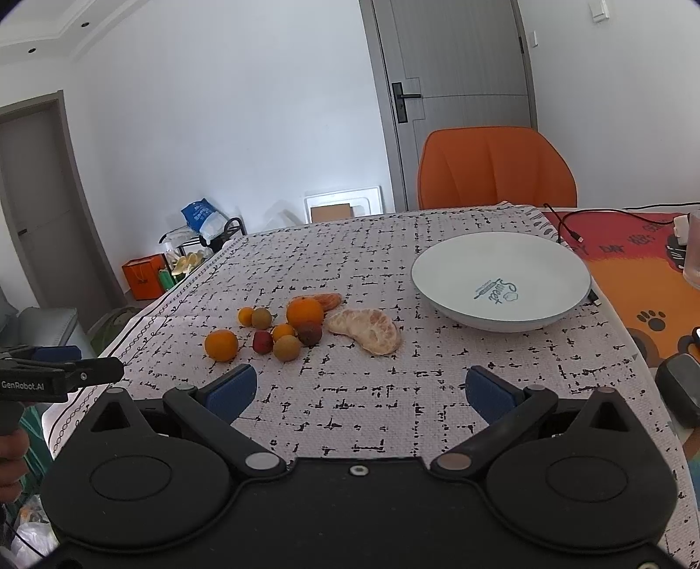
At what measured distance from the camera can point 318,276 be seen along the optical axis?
463 millimetres

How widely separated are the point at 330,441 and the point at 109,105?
9.234 feet

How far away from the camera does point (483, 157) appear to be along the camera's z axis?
0.832 metres

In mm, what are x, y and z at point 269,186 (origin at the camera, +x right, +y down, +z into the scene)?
(-561, -638, 1905)

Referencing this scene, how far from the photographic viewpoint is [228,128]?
173.5 cm

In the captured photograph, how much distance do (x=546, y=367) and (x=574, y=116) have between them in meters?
1.359

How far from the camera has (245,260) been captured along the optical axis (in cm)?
59.3

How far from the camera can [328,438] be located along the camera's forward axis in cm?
22.9

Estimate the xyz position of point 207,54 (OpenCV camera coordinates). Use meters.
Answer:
(-0.952, -1.460, 1.479)

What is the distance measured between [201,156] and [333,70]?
40.11 inches

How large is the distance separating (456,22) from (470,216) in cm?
147.8

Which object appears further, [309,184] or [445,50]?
[309,184]

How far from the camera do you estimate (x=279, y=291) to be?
0.450m

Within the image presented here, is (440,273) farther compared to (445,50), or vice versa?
(445,50)

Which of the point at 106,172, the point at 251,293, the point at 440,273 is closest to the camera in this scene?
the point at 440,273

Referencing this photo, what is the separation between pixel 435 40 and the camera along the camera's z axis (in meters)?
1.333

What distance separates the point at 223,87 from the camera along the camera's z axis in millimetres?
1595

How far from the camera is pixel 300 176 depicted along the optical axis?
1848 mm

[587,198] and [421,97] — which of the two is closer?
[587,198]

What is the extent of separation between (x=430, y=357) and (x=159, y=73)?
242.7cm

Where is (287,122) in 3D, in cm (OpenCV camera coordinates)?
(-41.8, -96.3, 168.8)

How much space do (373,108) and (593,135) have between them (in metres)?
1.132

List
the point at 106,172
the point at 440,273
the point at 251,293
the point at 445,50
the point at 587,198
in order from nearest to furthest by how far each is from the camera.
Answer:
the point at 440,273 < the point at 251,293 < the point at 587,198 < the point at 445,50 < the point at 106,172
